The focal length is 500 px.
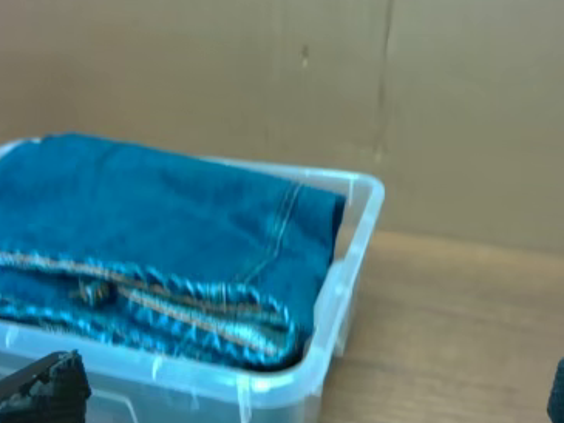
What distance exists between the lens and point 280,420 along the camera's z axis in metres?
0.239

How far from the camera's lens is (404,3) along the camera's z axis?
1.858 ft

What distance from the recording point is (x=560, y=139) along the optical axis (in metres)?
0.557

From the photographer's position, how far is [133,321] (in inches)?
11.59

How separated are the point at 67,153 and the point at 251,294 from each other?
26.7 cm

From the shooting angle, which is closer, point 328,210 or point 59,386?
point 59,386

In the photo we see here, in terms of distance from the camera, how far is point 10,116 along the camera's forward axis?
0.826m

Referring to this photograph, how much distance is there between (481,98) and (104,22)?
51.3 cm

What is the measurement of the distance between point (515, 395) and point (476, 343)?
2.61 inches

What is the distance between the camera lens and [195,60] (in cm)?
68.0

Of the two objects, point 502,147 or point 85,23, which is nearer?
point 502,147

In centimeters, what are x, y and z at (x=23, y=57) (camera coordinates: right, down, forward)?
(-38.5, -23.1, 77.3)

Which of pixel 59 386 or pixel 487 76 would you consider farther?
pixel 487 76

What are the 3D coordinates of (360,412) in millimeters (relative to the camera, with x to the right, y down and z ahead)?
(61, 154, 380)

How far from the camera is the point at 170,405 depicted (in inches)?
9.61

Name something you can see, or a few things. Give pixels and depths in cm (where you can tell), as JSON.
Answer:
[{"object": "container", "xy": [309, 422]}, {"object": "jeans", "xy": [93, 243], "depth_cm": 33.7}]

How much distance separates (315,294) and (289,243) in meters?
0.096

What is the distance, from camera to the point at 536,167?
57.7 cm
